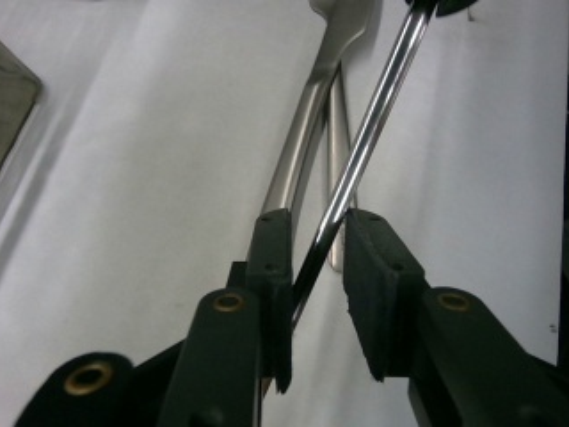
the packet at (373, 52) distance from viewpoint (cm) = Not found
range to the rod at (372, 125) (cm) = 9.3
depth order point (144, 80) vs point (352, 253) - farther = point (144, 80)
